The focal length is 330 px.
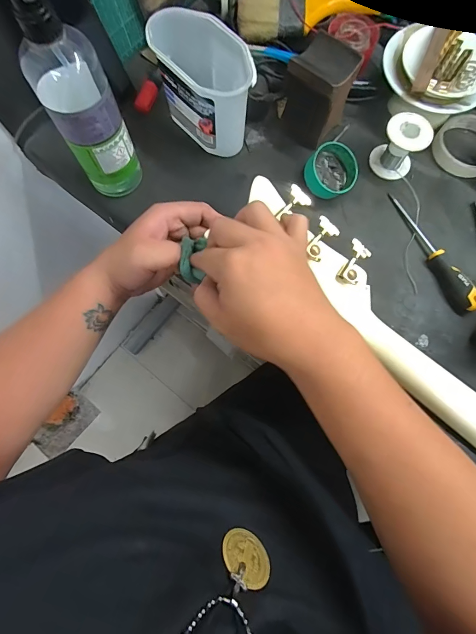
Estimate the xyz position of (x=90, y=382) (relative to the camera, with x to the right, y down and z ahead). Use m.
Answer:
(-0.482, 0.213, 1.083)

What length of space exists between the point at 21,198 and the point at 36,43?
0.29m

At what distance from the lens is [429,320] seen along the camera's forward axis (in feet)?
1.28

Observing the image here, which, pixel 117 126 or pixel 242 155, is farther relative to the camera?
pixel 242 155

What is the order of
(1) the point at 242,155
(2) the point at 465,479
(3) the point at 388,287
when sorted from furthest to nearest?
(1) the point at 242,155 → (3) the point at 388,287 → (2) the point at 465,479

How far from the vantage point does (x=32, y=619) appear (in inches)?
6.02

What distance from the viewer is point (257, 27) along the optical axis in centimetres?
43.1

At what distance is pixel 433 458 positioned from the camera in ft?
0.76

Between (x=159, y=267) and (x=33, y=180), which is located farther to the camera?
(x=33, y=180)

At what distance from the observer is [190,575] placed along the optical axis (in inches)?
8.74

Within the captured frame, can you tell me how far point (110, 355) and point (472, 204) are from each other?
1.03 metres

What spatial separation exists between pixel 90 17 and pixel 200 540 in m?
0.56

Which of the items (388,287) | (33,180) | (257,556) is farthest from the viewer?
(33,180)

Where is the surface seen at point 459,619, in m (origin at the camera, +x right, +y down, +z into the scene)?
(0.138, 0.189, 0.207)

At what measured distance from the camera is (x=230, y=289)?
25.6 centimetres

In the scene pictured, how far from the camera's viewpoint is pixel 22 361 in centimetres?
31.1

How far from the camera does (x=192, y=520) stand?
0.27 m

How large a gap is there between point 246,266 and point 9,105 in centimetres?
39.5

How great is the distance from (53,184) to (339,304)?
47.2 cm

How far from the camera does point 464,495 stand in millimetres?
223

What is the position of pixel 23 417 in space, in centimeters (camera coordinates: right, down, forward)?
(-20.7, 9.7, 32.0)

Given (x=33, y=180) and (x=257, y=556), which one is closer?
(x=257, y=556)

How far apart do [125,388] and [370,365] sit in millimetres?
987
